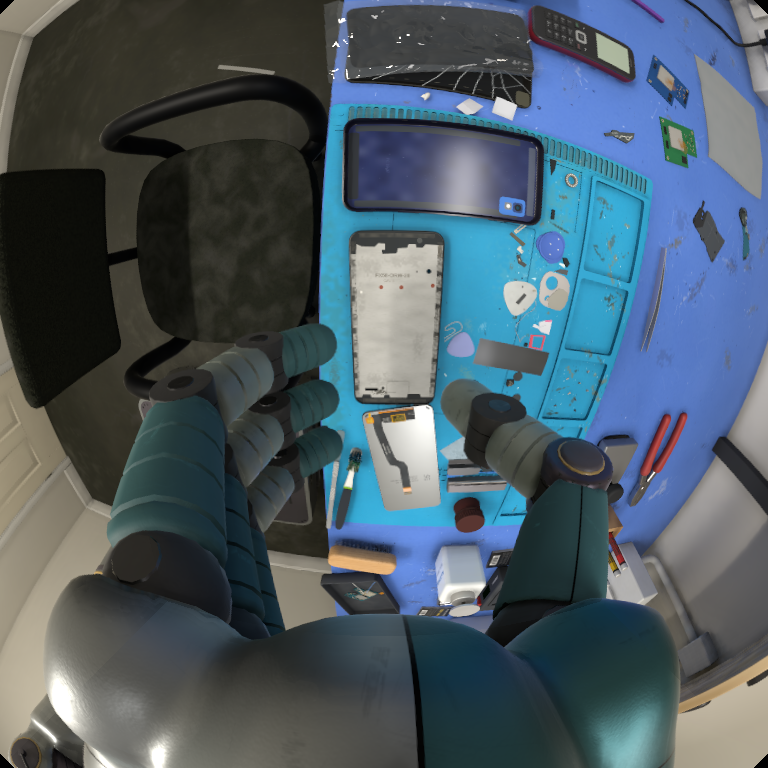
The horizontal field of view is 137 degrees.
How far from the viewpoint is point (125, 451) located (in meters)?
1.395

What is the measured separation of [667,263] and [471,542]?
440 millimetres

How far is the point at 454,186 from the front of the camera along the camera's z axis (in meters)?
0.211

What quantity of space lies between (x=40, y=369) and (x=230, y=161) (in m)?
0.475

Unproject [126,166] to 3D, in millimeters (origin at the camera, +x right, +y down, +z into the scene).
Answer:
(-980, -828, 737)

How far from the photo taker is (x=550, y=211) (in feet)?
0.708

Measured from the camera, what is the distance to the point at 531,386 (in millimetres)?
293

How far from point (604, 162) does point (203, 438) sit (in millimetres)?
341

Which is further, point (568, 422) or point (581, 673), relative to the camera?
point (568, 422)

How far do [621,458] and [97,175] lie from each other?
93.4cm

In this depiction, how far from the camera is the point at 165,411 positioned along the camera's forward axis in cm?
8.8

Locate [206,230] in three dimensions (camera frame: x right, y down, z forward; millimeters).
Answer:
(-330, -285, 487)

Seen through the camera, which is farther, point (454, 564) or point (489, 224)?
point (454, 564)

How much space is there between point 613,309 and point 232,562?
34.7cm

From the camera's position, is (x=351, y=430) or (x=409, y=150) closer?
(x=409, y=150)

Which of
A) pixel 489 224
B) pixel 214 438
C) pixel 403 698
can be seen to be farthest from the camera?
pixel 489 224

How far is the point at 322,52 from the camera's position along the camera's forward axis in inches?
23.95

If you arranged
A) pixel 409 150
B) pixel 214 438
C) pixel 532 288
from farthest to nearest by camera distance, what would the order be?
pixel 532 288 > pixel 409 150 > pixel 214 438

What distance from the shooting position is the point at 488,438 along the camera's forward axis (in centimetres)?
15.8

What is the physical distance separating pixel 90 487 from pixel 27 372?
2308 millimetres

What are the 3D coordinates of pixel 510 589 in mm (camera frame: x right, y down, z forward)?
(39, 63, 80)

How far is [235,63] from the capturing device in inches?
23.62

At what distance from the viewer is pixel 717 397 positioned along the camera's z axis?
11.79 inches
